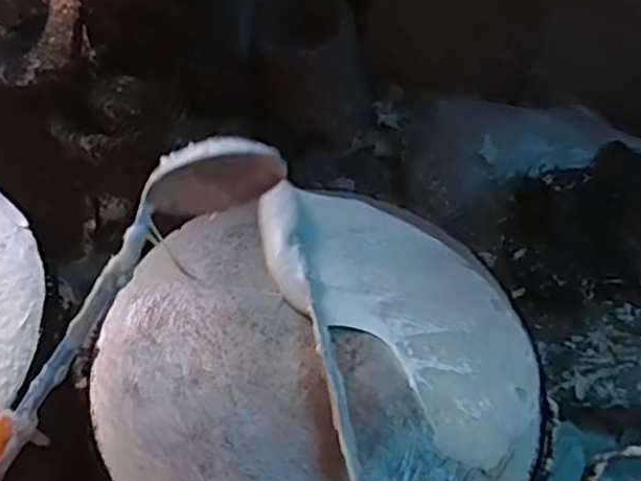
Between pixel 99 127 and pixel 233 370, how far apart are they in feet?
1.33

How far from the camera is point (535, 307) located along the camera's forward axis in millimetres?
828

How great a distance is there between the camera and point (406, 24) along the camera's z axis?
3.371 feet

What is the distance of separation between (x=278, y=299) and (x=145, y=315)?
0.12 m

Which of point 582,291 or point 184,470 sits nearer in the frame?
point 184,470

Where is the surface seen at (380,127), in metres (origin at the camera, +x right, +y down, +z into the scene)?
(0.091, -0.174, 1.069)

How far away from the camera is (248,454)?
1.717ft

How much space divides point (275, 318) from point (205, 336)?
6.2cm

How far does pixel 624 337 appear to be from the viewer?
0.82m

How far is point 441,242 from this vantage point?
2.182 ft

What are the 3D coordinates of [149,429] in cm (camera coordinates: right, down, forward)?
(-13.6, 15.0, 53.2)

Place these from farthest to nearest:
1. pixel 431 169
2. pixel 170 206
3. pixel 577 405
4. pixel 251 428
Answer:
pixel 431 169
pixel 577 405
pixel 251 428
pixel 170 206

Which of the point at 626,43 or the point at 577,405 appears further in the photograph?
the point at 626,43

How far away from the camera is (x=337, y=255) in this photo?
62.4 cm

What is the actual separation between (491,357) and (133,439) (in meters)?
0.31

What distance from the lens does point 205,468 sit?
20.29 inches

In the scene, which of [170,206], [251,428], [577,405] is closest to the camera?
[170,206]

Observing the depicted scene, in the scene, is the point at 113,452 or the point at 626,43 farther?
the point at 626,43

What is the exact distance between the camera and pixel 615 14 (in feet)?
3.03

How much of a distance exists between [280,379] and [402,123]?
60.1cm

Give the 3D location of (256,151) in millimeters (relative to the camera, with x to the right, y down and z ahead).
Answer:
(-40, -55, 428)

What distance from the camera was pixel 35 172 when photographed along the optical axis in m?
0.84

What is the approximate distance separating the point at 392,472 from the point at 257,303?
0.18m
